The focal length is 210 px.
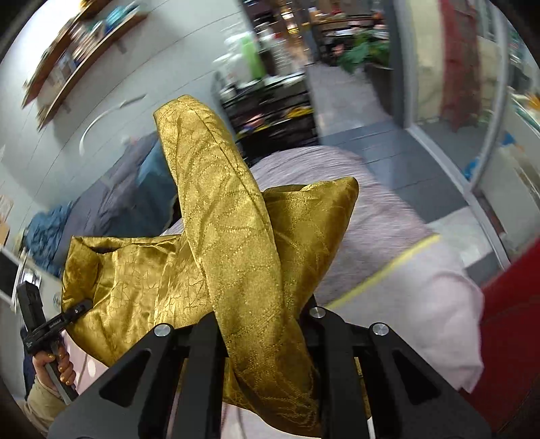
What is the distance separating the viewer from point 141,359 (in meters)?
0.054

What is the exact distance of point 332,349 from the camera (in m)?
0.060

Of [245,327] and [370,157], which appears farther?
[370,157]

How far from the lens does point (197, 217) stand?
3.50 inches

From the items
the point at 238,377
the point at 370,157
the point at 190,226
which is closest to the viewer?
the point at 238,377

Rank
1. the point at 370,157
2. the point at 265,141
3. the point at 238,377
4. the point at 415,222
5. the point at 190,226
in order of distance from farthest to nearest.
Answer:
the point at 370,157 > the point at 265,141 > the point at 415,222 > the point at 190,226 > the point at 238,377

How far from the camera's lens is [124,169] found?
0.930 metres

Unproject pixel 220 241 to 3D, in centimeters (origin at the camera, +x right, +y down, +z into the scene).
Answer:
(-1.9, 0.7, 8.2)

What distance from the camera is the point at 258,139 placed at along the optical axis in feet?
2.740

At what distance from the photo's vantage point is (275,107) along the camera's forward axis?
74.3 cm

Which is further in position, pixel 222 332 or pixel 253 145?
pixel 253 145

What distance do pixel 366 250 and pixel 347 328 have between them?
0.852 feet

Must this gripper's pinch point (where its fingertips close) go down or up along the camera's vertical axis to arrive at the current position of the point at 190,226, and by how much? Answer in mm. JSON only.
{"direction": "up", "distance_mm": 35}

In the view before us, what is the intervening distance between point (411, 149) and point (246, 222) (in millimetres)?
1762

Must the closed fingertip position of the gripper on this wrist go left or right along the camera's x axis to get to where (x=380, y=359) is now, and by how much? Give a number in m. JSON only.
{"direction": "right", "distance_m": 0.036}

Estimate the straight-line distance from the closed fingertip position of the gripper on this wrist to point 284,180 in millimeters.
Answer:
365

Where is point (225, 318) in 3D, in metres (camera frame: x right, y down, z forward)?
(-0.016, 0.036, 0.072)

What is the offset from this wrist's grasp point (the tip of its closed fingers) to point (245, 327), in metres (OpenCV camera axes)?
(-0.010, 0.002, -0.060)

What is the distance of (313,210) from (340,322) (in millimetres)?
54

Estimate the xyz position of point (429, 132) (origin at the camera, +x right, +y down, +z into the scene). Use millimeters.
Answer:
(1371, -781, 1257)

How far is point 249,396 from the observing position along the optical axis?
0.202ft

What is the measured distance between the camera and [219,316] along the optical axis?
0.238 feet

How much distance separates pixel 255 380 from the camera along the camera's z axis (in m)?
0.062

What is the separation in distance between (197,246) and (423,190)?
145.4 centimetres

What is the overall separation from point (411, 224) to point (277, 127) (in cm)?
67.1

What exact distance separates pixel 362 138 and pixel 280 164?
1.397 m

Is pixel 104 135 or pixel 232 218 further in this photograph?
pixel 104 135
